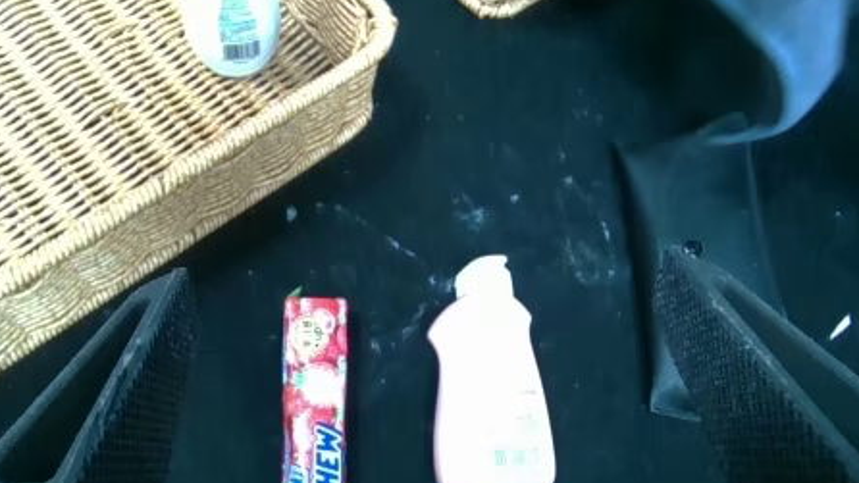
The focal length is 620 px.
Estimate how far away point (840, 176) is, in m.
0.392
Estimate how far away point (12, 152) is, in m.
0.309
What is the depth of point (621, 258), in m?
0.350
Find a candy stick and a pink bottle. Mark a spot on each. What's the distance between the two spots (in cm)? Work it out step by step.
Candy stick: pixel (316, 437), depth ~ 27.7 cm
Pink bottle: pixel (490, 410), depth ~ 28.1 cm
Offset across the image ~ 7.9 cm
Depth offset = 28.1 - 27.7 = 0.4 cm
Distance = sqrt(offset across the image**2 + depth offset**2) = sqrt(7.9**2 + 0.4**2) = 7.9 cm
